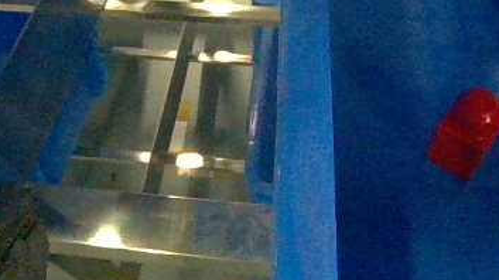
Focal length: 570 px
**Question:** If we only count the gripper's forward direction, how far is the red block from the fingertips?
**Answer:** 0.204 m

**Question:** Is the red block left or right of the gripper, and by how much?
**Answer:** 0.126 m to the right

